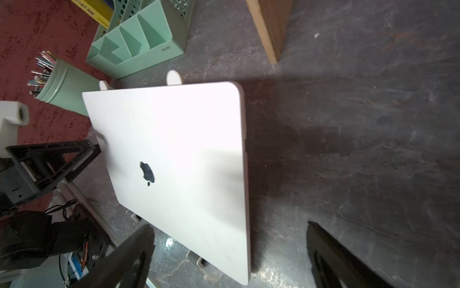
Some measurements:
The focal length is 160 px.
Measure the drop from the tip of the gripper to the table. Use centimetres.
13.4 centimeters

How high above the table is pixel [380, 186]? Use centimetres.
0.0 centimeters

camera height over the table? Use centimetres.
22.8 centimeters

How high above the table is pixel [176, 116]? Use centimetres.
12.4 centimeters

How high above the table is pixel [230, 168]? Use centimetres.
9.9 centimeters

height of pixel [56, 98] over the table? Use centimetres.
12.9 centimeters

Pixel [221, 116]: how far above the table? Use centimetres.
12.5 centimeters

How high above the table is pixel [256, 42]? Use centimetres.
0.0 centimeters

